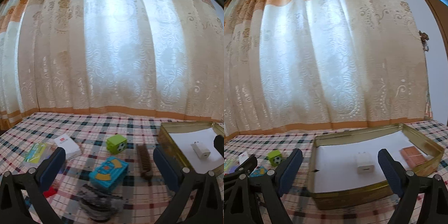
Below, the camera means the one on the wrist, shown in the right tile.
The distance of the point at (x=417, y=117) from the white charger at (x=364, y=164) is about 0.401 m.
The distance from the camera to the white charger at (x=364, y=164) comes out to 0.202 m.
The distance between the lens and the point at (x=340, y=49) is 0.354 m.
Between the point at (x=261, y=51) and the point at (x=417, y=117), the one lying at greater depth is the point at (x=417, y=117).
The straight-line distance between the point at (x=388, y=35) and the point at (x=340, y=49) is 0.205 m.
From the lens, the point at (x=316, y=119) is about 0.447 m away.
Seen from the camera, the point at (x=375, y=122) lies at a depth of 0.441 m.
